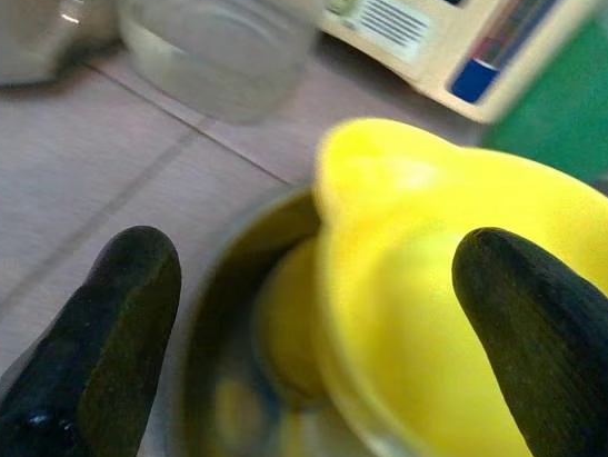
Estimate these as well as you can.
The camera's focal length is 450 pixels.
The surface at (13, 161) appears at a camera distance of 6.7 inches.
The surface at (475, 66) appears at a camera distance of 8.4 inches.
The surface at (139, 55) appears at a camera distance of 8.2 inches.
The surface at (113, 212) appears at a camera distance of 6.7 inches.
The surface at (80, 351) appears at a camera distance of 2.3 inches.
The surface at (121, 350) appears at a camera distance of 2.5 inches.
